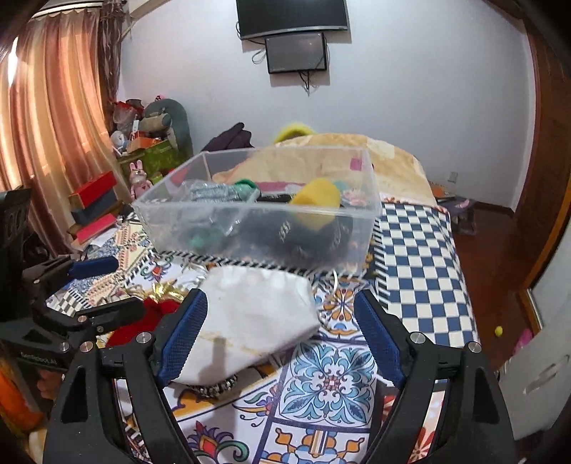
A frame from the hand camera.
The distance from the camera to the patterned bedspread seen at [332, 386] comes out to 125 mm.
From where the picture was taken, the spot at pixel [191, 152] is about 1746 mm away.
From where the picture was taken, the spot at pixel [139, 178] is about 963 mm away.
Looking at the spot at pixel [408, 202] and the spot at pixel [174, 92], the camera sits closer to the spot at pixel [408, 202].
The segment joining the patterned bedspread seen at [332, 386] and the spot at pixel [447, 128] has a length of 1785 mm.
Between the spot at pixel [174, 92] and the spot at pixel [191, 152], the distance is 585 mm.
